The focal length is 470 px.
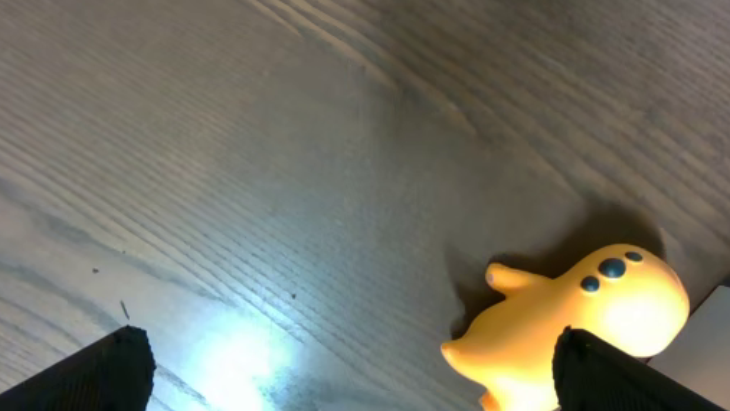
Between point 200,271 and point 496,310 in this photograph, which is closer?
point 496,310

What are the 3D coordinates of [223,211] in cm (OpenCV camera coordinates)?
(-9.6, 0.4, 31.6)

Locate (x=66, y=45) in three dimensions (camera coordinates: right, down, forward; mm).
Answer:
(-206, -110, 308)

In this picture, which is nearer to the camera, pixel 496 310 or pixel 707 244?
pixel 496 310

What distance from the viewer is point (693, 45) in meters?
0.319

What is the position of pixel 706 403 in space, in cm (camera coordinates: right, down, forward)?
(4.7, 2.7, 6.7)

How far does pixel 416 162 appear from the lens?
318mm

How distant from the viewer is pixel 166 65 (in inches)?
12.23

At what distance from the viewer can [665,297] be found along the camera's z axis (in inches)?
10.47

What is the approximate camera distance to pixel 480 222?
32.1 centimetres

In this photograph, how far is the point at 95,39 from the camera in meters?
0.309

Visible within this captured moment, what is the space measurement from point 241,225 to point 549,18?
0.252 meters

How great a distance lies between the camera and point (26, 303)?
31.6cm

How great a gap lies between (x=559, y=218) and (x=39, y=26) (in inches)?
14.97

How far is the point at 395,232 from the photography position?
0.320 metres

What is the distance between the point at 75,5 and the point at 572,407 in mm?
367

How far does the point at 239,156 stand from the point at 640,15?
0.947 ft

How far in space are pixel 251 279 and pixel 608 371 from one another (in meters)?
0.268

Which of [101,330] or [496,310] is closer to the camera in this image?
[496,310]

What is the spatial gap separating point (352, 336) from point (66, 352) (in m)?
0.198

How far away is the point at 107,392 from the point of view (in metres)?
0.079
